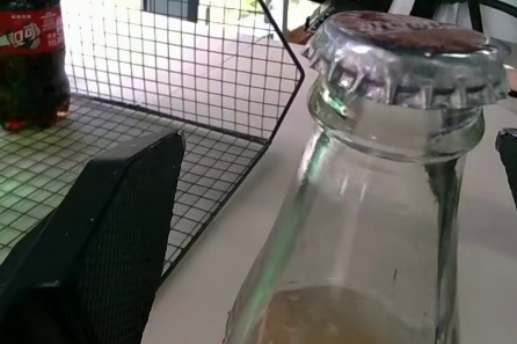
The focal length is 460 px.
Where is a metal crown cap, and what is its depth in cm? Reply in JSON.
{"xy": [392, 59], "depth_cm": 7.7}
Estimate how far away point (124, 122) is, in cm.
40.4
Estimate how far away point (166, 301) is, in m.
0.228
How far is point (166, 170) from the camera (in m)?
0.089
